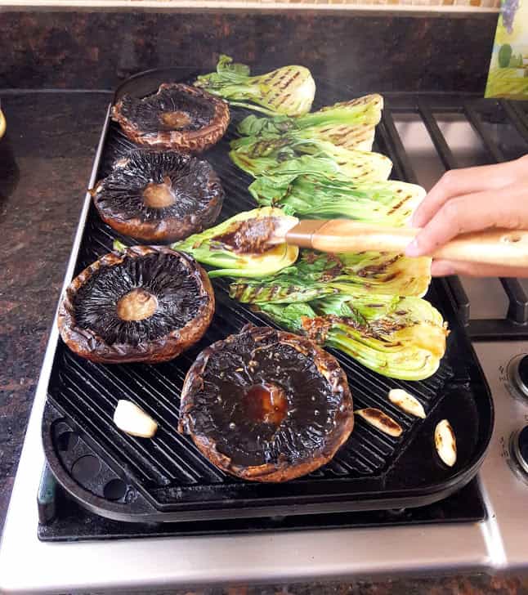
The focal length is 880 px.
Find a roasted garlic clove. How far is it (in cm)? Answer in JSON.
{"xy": [445, 442], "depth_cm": 52.9}
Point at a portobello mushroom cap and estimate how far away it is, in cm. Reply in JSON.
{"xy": [266, 404], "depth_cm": 53.4}
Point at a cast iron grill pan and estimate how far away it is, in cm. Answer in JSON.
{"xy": [180, 462], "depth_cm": 52.4}
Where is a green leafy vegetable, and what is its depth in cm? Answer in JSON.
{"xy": [337, 278], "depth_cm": 62.3}
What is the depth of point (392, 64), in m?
0.820
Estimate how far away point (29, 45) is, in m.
0.813
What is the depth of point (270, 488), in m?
0.510
